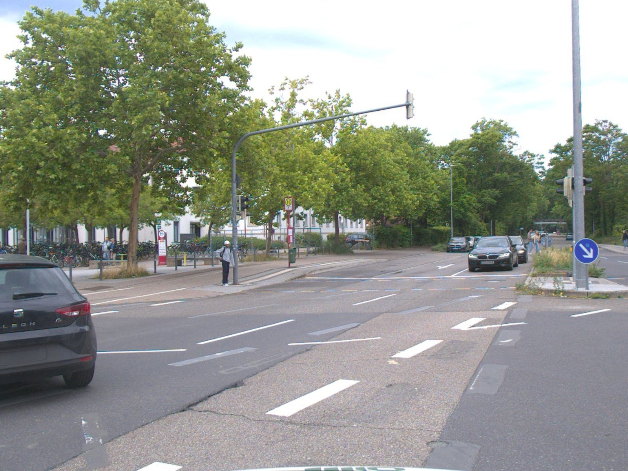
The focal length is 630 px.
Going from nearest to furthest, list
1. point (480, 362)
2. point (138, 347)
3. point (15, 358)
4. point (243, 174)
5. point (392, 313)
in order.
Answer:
1. point (15, 358)
2. point (480, 362)
3. point (138, 347)
4. point (392, 313)
5. point (243, 174)

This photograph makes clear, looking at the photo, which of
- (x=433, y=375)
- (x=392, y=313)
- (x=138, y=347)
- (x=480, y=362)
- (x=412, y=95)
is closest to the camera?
(x=433, y=375)

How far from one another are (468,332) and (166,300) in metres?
11.9

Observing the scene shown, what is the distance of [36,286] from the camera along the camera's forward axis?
596 cm

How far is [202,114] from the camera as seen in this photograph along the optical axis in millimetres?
25129

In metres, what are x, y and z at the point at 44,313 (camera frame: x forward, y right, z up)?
(5.97, -2.52, -0.70)

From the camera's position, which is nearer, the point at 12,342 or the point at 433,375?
the point at 12,342

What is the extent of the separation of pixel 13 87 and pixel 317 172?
18.0 meters

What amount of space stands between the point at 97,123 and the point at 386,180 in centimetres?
3126

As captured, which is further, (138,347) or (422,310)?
(422,310)

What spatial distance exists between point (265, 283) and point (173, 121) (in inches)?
283

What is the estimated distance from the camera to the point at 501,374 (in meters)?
7.06

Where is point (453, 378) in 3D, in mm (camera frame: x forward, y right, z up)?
(6892, 1520, -1489)

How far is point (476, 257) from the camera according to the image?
27.5m

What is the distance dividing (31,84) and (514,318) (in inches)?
838

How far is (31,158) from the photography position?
70.3 feet

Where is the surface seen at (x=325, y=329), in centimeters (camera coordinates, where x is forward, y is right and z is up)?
(1122, 20, -158)

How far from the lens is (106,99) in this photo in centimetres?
2841

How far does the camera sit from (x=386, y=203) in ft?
165

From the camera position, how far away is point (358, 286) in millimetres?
22016

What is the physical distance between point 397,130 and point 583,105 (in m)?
60.7

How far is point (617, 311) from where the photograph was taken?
12.7 m
